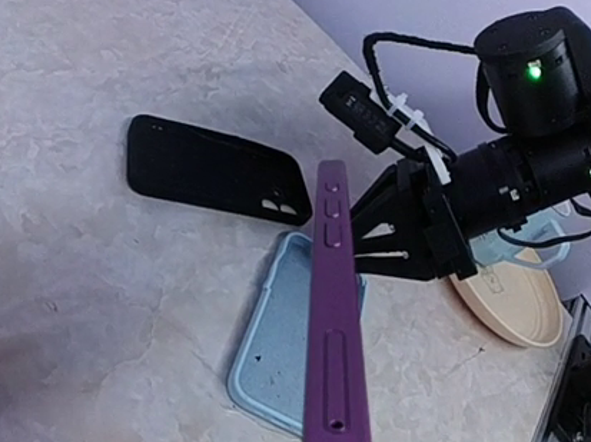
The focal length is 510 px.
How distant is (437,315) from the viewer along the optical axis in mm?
433

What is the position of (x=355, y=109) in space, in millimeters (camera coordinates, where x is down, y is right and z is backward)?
(-69, 37, -307)

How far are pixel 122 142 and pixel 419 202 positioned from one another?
21.6 centimetres

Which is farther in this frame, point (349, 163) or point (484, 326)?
point (349, 163)

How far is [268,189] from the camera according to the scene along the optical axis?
0.408 meters

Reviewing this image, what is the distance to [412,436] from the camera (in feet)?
1.078

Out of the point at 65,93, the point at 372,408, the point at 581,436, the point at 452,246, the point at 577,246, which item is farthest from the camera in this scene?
the point at 577,246

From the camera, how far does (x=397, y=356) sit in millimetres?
373

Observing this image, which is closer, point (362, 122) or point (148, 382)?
point (148, 382)

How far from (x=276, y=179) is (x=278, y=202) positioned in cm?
2.7

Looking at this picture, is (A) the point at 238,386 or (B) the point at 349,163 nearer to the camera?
(A) the point at 238,386

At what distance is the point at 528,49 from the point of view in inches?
9.65

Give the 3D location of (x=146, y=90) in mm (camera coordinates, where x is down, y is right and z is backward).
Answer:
(-111, -127, -409)

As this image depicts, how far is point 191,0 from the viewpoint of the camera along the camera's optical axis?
558 millimetres

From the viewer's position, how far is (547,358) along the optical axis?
0.498 meters

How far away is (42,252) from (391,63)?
2.002 ft

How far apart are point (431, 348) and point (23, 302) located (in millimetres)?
310

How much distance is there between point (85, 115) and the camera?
351 millimetres

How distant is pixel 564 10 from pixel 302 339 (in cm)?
27.2

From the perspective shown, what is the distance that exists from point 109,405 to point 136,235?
0.114 m

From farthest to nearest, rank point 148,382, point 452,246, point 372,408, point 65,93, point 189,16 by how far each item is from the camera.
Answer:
point 189,16 > point 65,93 > point 372,408 > point 452,246 > point 148,382

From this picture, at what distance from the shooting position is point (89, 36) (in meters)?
0.411

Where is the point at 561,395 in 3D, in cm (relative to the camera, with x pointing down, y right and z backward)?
(18.1, 27.7, -45.6)
